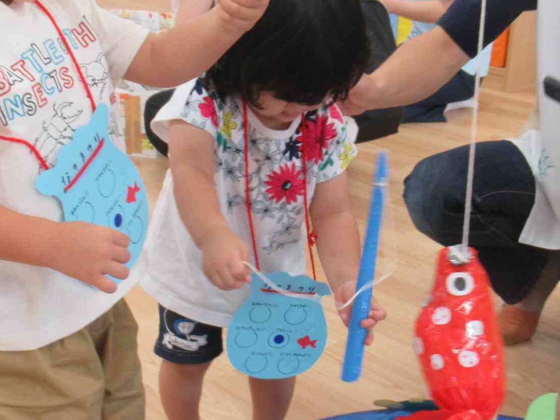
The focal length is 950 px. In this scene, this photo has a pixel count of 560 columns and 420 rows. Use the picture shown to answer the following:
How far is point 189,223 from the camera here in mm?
1074

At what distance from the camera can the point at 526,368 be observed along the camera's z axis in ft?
5.42

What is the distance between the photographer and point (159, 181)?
7.94 feet

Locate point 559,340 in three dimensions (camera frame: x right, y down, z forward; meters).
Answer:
(0.51, 0.24, 1.76)

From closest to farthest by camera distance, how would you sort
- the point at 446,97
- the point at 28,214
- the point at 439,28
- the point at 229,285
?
the point at 28,214 < the point at 229,285 < the point at 439,28 < the point at 446,97

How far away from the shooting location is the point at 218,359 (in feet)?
5.30

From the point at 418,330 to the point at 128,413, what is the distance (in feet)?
1.16

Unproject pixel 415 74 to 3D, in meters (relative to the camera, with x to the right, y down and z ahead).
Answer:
(0.20, -0.20, 1.42)

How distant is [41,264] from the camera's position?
821mm

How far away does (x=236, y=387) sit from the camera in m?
1.55

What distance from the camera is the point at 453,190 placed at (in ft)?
5.36

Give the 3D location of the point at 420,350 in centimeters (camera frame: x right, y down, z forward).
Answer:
(14, 14, 94)

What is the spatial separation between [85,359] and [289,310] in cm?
26

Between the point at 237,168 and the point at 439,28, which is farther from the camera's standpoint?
the point at 439,28

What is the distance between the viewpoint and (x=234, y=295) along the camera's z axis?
3.95ft

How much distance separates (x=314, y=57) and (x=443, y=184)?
0.72m

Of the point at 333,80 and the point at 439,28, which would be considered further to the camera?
the point at 439,28

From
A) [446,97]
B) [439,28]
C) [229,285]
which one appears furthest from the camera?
[446,97]

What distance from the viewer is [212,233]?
1.04m

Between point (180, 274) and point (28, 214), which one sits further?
point (180, 274)

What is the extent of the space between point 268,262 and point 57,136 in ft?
1.30

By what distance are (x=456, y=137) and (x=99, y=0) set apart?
108 inches

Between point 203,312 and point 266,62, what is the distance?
36 cm
